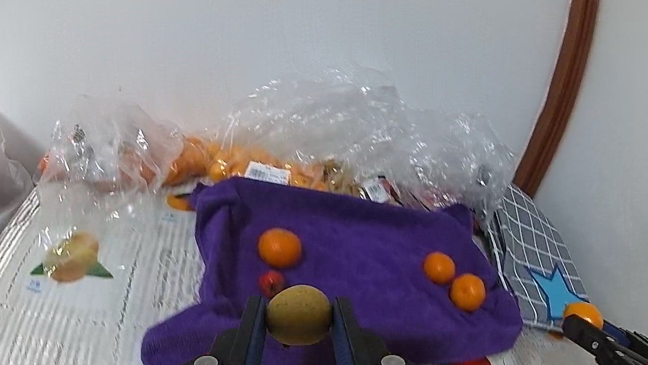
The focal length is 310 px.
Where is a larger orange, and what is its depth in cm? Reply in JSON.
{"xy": [278, 245], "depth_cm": 29.1}
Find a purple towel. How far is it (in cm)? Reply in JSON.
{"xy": [365, 252], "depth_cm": 35.9}
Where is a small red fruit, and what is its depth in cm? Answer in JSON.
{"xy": [270, 282], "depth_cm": 26.2}
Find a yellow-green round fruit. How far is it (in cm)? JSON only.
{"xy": [298, 313], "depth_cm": 11.1}
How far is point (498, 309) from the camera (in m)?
0.302
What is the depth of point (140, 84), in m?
0.395
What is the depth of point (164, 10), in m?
0.339
